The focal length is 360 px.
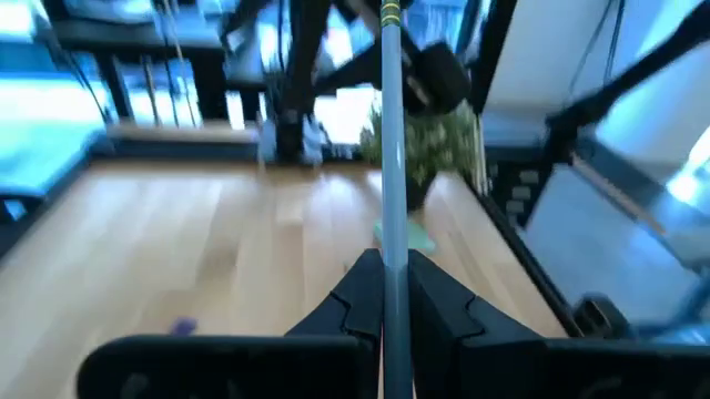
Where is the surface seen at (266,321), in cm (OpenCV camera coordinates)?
(-10.8, 14.1, 42.6)

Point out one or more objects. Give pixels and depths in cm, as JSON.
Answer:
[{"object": "pencil", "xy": [391, 133], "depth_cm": 11.3}]

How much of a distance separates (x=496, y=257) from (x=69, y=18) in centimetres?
110.9

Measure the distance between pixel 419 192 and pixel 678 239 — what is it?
2.282 m

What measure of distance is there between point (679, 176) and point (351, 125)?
3075mm

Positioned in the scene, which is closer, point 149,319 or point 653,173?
point 149,319

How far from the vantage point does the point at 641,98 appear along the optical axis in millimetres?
2877

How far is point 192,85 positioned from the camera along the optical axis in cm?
92.0

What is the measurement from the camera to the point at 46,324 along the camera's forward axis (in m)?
0.396

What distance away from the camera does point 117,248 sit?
1.628 feet

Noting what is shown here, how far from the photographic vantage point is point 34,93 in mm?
2669

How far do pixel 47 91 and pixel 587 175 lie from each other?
4131 millimetres

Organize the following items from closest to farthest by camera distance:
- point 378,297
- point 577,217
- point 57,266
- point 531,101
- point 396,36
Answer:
point 378,297 → point 396,36 → point 57,266 → point 577,217 → point 531,101

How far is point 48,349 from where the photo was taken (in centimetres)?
37.4

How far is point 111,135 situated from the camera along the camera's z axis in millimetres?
713

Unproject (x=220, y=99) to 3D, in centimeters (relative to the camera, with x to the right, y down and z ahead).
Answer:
(-36.3, -27.4, 94.2)

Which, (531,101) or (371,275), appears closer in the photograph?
(371,275)

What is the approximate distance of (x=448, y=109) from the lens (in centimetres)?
23.3
